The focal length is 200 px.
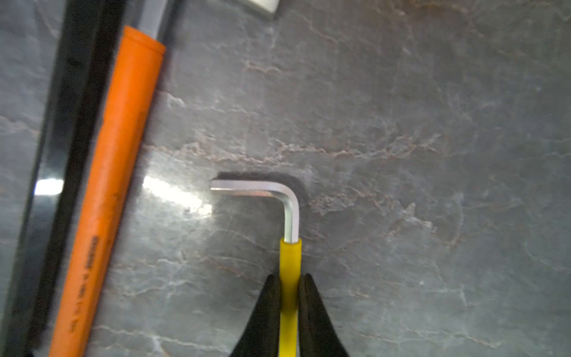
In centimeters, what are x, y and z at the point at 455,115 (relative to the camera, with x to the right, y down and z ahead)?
(7.6, -2.5, 8.9)

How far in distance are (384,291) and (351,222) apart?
0.04m

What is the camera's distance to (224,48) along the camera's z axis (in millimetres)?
74

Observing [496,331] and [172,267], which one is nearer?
[172,267]

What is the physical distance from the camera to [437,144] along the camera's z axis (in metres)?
0.09

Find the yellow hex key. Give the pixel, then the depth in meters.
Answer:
[290, 257], 0.086 meters

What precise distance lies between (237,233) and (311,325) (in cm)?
4.4

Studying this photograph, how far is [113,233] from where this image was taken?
79 millimetres

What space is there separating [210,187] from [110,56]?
55 millimetres

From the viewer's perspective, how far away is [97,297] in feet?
0.28

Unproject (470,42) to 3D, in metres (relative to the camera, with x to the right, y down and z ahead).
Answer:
(0.077, -0.051, 0.083)

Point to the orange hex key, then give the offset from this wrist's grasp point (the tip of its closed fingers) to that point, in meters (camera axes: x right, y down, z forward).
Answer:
[114, 173], offset (-0.060, -0.051, -0.026)

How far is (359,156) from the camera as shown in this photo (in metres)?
0.09

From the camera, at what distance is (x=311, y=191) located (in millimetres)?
89

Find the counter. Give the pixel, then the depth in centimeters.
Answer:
[432, 155], 9.2 centimeters

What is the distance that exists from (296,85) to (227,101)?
2.8 cm

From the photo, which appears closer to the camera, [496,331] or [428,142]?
[428,142]

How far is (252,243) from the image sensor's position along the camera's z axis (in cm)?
9.1

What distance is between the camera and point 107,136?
0.07m

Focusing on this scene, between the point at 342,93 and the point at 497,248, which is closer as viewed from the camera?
the point at 342,93
